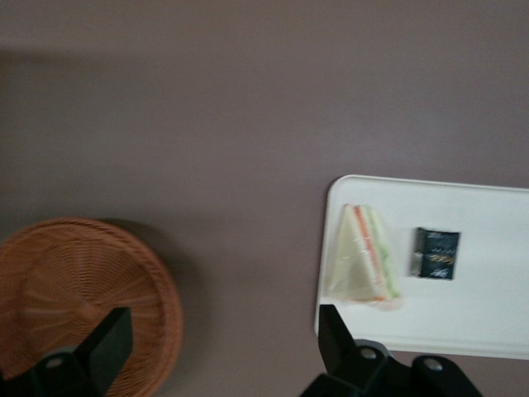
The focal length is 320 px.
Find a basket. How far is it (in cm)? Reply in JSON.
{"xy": [58, 281], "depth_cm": 47.8}
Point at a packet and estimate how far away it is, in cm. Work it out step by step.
Pixel: (436, 253)
Endpoints: (431, 278), (437, 231)
Apparent size = √((437 − 431)² + (278 − 231)²) = 47 px
Actual size ≈ 7.0 cm
Depth = focal length × actual size / apparent size = 320 × 7.0 / 47 = 47.7 cm
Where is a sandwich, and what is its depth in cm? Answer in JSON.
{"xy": [364, 266], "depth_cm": 49.2}
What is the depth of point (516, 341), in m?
0.506
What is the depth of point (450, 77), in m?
0.473
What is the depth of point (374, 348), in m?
0.107
